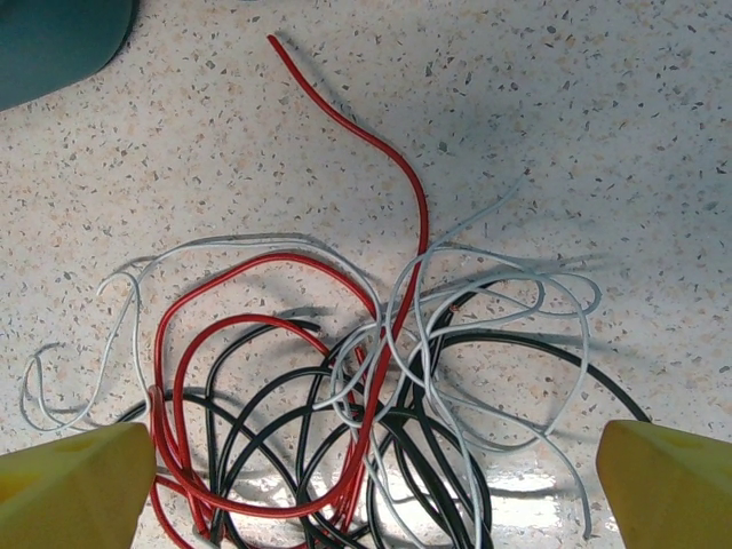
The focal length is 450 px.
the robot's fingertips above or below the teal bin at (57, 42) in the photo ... Below
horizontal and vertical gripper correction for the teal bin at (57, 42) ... Left 12.5 cm, then up 7.8 cm
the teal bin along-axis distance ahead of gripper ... 13.1 cm
